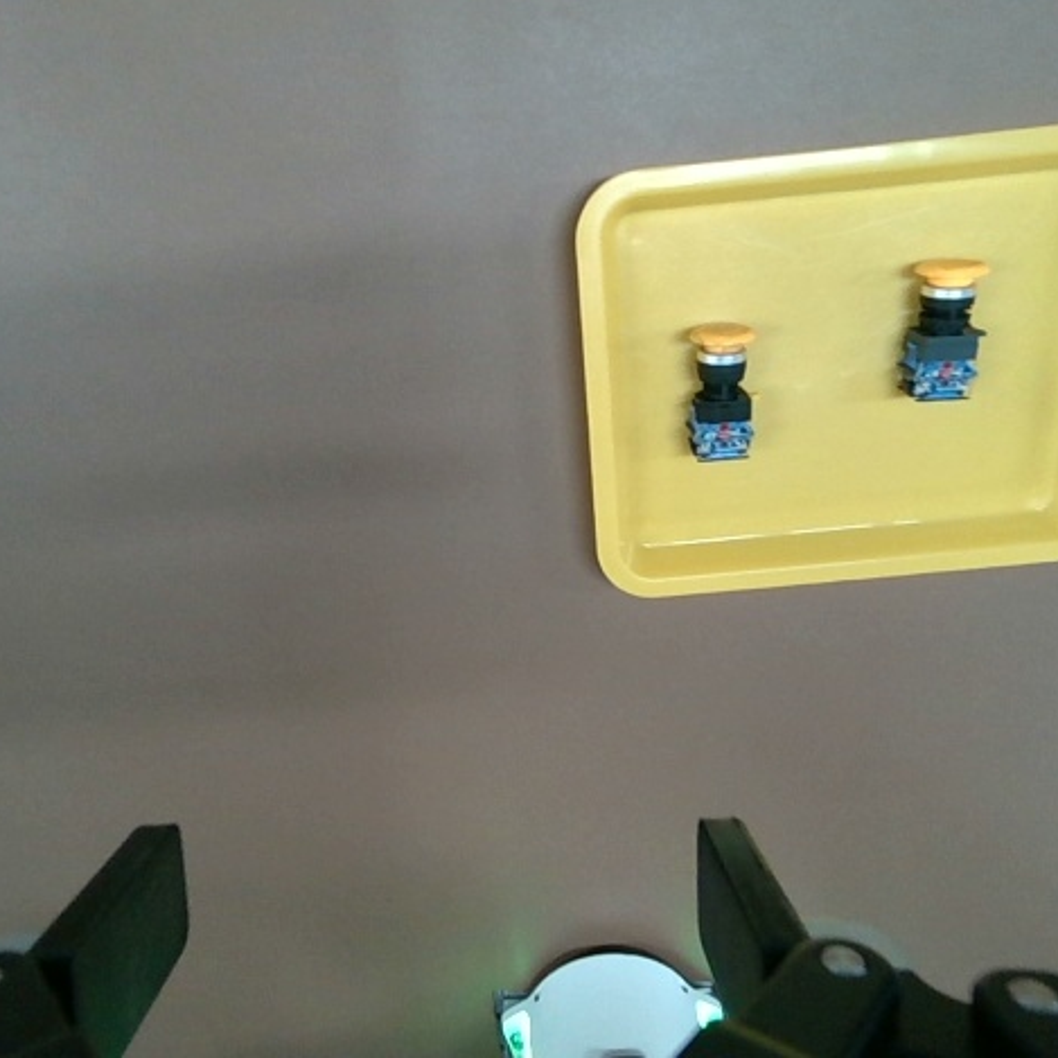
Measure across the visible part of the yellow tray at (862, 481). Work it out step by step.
True size ≈ 26.4 cm
Edges: (868, 147), (906, 574)
Size in pixels = sqrt((906 - 868)^2 + (574 - 147)^2) = 429 px
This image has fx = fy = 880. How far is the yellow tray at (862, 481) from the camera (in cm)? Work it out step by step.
Distance = focal length * true size / size in pixels = 880 * 26.4 / 429 = 54.2 cm
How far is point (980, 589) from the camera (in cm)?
60.1
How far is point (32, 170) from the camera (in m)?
0.506
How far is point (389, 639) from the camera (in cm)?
61.9
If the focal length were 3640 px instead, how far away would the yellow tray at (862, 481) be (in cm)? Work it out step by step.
Distance = focal length * true size / size in pixels = 3640 * 26.4 / 429 = 224.0 cm
